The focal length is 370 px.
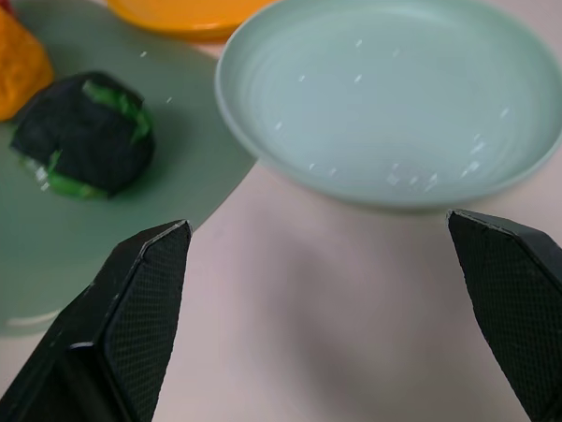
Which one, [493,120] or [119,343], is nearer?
[119,343]

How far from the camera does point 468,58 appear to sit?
0.235m

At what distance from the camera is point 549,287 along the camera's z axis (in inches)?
2.53

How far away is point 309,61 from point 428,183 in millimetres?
119

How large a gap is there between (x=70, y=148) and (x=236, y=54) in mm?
119

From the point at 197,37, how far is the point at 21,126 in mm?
149

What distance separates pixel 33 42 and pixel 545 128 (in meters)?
0.301

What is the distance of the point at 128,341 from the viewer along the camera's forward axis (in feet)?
0.208

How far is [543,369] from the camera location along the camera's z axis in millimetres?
66

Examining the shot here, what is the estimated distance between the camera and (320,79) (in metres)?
0.236

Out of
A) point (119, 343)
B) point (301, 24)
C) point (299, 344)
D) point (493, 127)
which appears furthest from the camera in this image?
point (301, 24)

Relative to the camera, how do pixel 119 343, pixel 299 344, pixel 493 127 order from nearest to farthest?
1. pixel 119 343
2. pixel 299 344
3. pixel 493 127

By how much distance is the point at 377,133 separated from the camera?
21.1 centimetres

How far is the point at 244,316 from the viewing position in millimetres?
162

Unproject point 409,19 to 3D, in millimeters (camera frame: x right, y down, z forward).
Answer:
(90, -135, 256)

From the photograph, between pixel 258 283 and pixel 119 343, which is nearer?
pixel 119 343

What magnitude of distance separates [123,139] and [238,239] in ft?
0.238

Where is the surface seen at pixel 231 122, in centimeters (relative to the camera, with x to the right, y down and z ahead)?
(-2.7, -4.9, 20.4)

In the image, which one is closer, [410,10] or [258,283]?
[258,283]

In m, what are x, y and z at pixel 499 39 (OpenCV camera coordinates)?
(0.142, -0.111, 0.235)

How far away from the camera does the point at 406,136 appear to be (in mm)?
208

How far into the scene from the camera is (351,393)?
0.465 ft

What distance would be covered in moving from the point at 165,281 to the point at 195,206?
11.7cm
